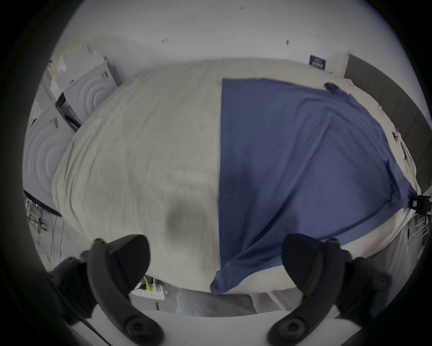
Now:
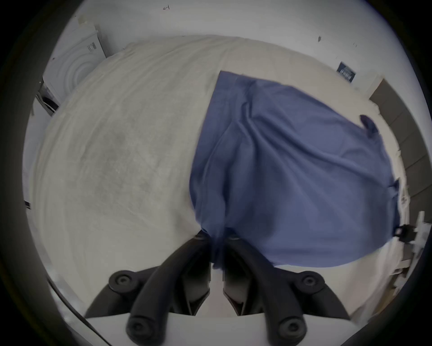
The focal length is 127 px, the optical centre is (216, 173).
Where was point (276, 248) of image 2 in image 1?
[276, 135]
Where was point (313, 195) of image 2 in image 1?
[288, 115]
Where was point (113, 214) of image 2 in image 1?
[178, 135]
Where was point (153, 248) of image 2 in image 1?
[207, 140]
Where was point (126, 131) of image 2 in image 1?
[177, 106]
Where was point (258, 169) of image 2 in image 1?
[253, 107]
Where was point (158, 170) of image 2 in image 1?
[204, 114]
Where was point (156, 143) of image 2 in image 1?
[200, 106]
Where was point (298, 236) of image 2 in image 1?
[287, 131]
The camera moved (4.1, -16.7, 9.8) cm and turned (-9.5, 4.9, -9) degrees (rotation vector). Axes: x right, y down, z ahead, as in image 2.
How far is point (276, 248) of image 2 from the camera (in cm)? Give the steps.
Same point in image 1: (276, 135)
Lens distortion: too large to triangulate
Depth: about 11.2 cm
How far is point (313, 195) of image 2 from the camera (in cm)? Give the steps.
Same point in image 1: (288, 115)
Lens distortion: too large to triangulate
Depth: about 12.7 cm
